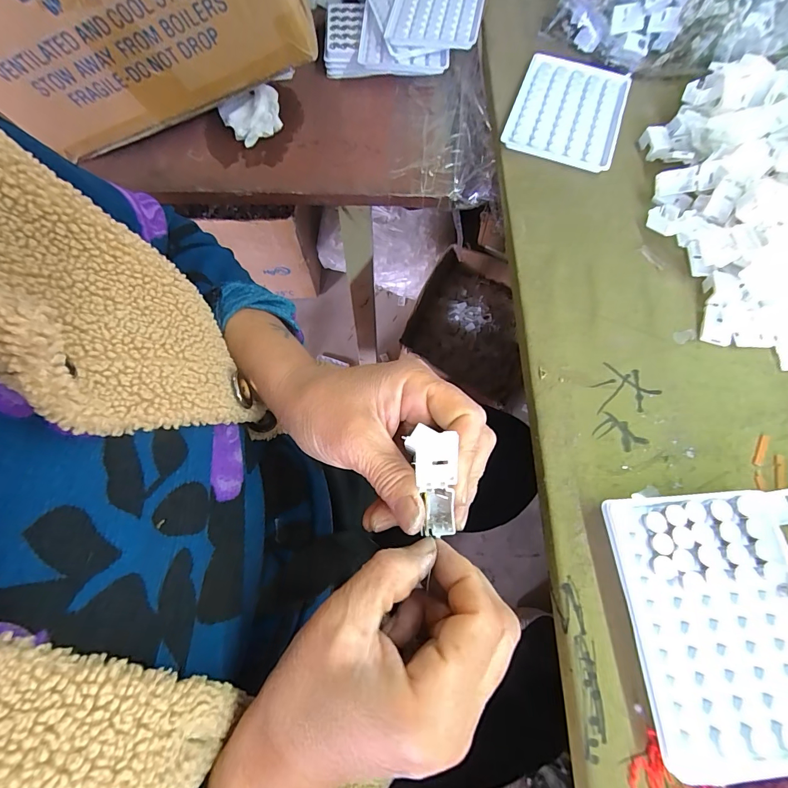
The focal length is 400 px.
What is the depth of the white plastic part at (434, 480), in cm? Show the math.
Endpoints: (430, 427), (430, 536)
Actual size ≈ 5.4 cm
Apparent size = 536 − 427 = 109 px
Depth = focal length × actual size ÷ apparent size = 400 × 5.4 ÷ 109 = 19.8 cm
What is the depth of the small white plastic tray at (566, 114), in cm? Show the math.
Endpoints: (514, 99), (620, 126)
Actual size ≈ 9.9 cm
Apparent size = √((620 − 514)² + (126 − 99)²) = 109 px
Depth = focal length × actual size ÷ apparent size = 400 × 9.9 ÷ 109 = 36.3 cm
